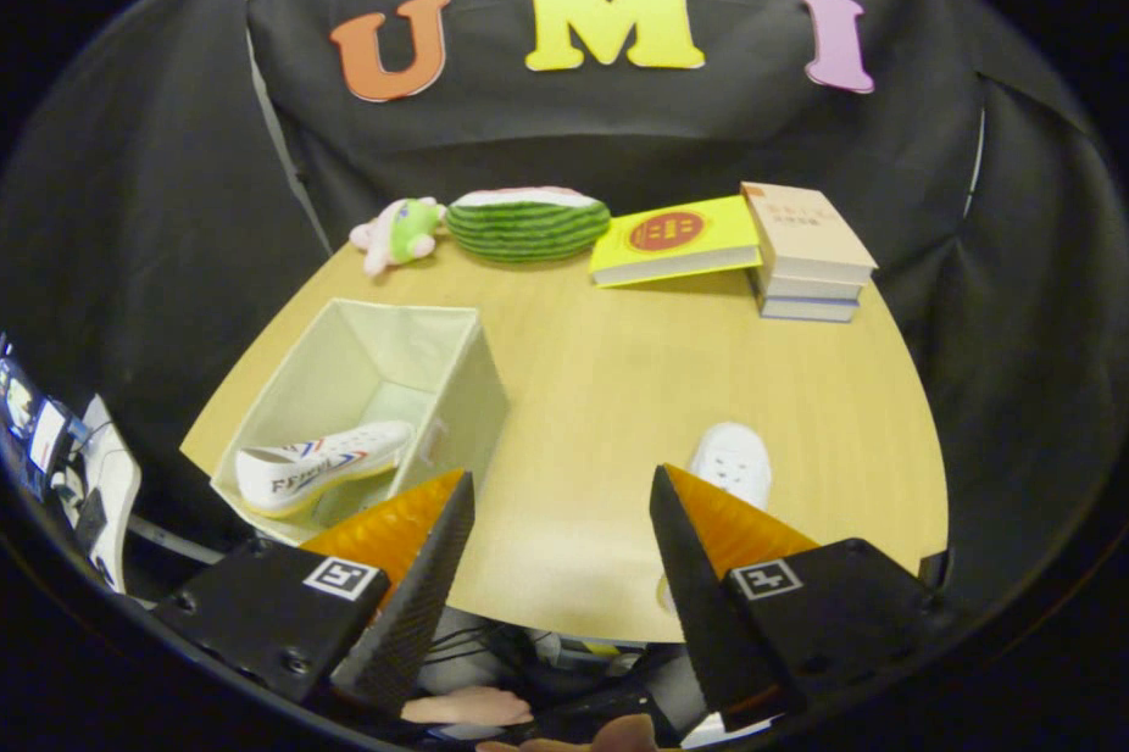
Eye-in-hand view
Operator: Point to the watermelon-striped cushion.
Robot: 527,223
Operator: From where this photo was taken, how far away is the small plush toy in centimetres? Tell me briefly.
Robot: The depth is 69.6 centimeters.
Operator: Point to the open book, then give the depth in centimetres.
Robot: I'd need a view that shows the open book, and this one doesn't.
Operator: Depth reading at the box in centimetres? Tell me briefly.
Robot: Close to 33.0 centimeters.
